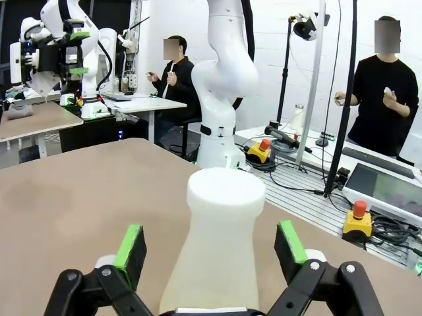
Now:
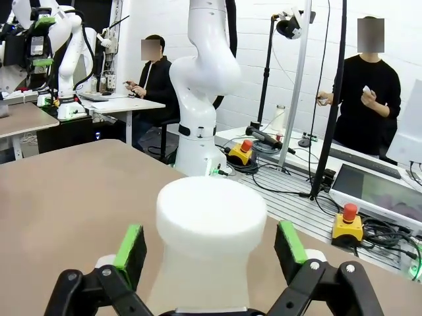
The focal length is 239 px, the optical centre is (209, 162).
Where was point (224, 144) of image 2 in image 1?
[243, 143]
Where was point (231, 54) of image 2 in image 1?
[249, 58]
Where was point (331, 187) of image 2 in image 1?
[345, 186]
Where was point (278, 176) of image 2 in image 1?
[295, 174]
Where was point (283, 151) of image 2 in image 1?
[300, 150]
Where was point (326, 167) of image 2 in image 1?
[341, 166]
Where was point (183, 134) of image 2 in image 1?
[204, 133]
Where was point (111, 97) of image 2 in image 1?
[133, 96]
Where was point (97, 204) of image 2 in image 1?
[127, 196]
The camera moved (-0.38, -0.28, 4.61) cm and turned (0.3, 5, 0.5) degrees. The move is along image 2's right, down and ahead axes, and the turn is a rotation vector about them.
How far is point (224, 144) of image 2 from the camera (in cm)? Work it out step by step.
Match in image 1: (243, 143)
Lens distortion: small
With the camera's turn undone = (243, 143) rotated by (-0.3, -5, -0.5) degrees = (222, 144)
Disparity in x = 222 - 224 = -2 px, too small to triangulate
Estimated depth ≈ 109.8 cm
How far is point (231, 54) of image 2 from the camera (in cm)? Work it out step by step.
Match in image 1: (249, 58)
Lens distortion: too large to triangulate
Estimated depth ≈ 60.8 cm
